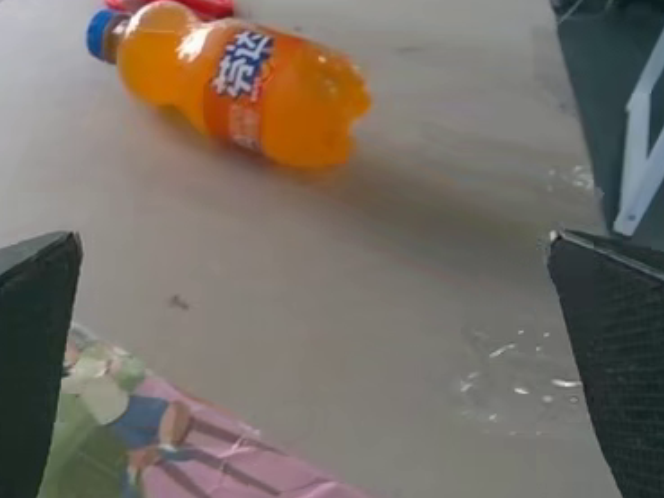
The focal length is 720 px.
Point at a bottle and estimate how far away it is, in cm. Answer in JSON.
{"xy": [270, 94], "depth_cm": 30.9}
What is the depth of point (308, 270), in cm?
29.3
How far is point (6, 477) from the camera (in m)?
0.073
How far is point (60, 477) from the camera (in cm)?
15.8
